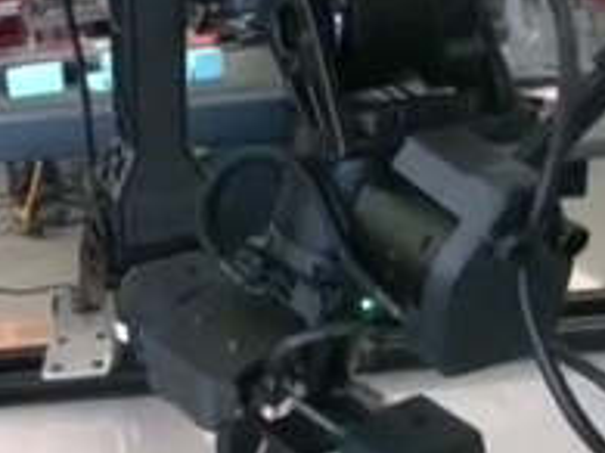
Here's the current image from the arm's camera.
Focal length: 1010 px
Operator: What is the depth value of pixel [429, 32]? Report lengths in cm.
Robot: That's 40.0 cm.
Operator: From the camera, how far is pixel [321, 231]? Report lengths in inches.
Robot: I'd estimate 16.5 in.
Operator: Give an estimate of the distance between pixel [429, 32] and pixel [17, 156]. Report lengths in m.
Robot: Around 0.775 m.
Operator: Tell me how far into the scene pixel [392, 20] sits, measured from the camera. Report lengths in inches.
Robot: I'd estimate 15.4 in.
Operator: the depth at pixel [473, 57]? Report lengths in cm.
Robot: It's 40.7 cm away.
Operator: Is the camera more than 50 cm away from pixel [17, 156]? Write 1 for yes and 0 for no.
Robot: 1
